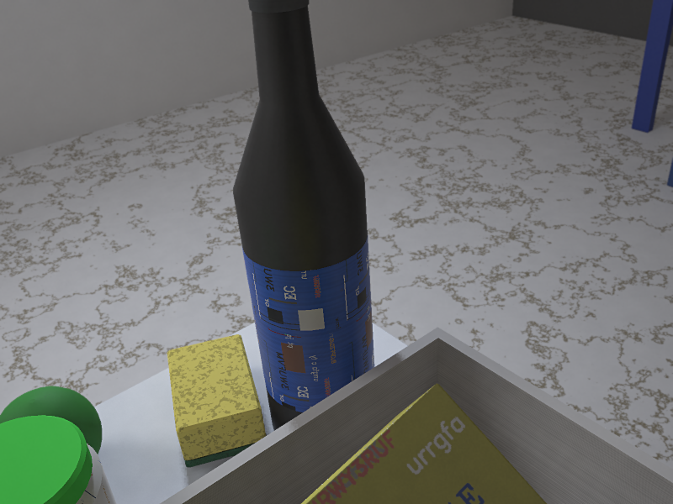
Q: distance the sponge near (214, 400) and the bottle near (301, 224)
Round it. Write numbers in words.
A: sixteen centimetres
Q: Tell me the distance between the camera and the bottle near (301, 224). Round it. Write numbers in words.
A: thirty-six centimetres
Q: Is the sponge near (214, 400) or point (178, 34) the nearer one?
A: the sponge near (214, 400)
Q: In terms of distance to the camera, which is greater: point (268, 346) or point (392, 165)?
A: point (392, 165)
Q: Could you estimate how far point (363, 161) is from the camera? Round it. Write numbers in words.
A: two hundred fifty-three centimetres
